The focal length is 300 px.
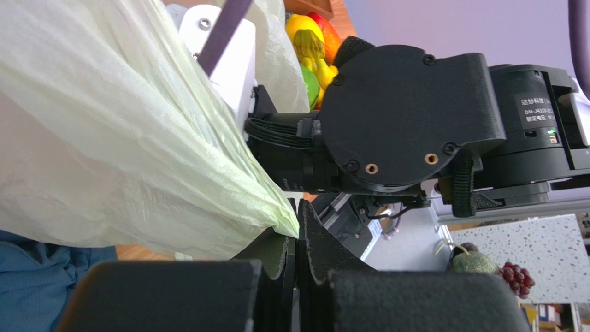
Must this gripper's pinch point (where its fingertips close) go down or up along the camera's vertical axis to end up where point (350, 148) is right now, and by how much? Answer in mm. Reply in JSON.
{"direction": "up", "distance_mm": 27}

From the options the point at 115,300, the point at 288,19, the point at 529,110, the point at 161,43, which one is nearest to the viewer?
the point at 115,300

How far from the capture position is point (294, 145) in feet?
0.616

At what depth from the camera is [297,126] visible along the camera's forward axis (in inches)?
7.48

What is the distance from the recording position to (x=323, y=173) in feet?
0.621

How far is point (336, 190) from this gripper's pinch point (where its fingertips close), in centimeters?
5.1

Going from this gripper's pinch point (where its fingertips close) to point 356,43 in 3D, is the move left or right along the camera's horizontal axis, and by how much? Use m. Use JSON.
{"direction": "right", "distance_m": 0.028}

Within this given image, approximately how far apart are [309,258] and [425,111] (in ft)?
0.246

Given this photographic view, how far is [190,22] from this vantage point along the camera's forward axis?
0.136 metres

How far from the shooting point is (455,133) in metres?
0.112

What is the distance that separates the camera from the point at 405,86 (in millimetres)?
119

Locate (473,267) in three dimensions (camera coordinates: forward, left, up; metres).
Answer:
(0.796, -0.469, -0.265)

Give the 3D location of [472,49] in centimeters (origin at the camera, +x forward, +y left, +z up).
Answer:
(69.7, -40.8, 28.2)

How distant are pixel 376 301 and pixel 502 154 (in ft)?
0.568

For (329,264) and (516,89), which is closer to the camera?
(329,264)

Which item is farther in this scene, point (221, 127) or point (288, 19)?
point (288, 19)

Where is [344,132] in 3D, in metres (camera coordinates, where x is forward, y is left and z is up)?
(0.124, -0.019, 0.015)

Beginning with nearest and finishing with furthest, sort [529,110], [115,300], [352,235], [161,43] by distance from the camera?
[115,300] < [161,43] < [529,110] < [352,235]

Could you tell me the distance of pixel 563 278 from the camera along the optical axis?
206.7 centimetres

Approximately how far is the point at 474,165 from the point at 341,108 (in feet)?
0.283

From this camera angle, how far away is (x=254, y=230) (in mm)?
123

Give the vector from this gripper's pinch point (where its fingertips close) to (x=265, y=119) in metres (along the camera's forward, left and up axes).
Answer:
(0.047, 0.021, 0.051)

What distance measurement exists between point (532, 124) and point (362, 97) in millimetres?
112

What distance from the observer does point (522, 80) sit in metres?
0.168

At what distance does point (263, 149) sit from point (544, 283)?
2.773 meters

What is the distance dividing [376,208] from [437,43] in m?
0.436
